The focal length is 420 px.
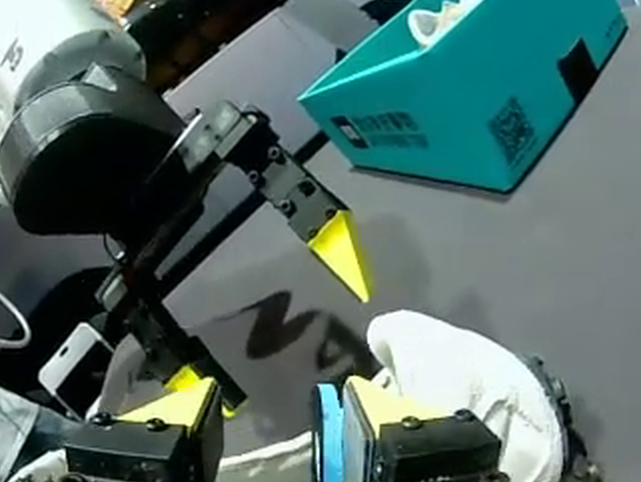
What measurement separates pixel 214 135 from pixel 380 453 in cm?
15.0

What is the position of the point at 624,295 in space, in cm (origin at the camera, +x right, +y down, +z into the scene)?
(17.1, 3.1, 19.1)

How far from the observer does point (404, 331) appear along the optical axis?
0.121 metres

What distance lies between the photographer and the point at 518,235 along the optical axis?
29.5 cm

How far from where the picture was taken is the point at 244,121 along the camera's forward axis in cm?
18.0

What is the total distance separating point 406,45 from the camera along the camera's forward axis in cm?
65.9

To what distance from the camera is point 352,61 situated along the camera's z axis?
635 mm

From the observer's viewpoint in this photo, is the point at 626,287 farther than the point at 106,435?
Yes

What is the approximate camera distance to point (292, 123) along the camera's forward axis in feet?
8.406

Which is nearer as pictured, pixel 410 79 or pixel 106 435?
pixel 106 435

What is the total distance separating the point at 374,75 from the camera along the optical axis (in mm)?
367

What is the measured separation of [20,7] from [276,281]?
17.06 inches

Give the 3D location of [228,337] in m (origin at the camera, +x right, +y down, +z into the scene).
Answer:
(-0.114, 0.121, 0.516)

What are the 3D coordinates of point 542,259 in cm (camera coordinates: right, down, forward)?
(15.1, 1.3, 26.0)

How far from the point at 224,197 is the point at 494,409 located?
2.458 meters

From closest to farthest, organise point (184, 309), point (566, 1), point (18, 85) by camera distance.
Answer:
point (18, 85) < point (566, 1) < point (184, 309)

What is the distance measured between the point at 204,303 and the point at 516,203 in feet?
1.738

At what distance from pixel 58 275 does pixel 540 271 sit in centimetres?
254.8

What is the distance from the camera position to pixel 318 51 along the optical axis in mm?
2497

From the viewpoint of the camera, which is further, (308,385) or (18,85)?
(308,385)

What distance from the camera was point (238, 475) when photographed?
0.154m

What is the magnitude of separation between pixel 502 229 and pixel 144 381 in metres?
0.558

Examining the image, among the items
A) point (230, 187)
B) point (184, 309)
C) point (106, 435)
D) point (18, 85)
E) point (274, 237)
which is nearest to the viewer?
point (106, 435)
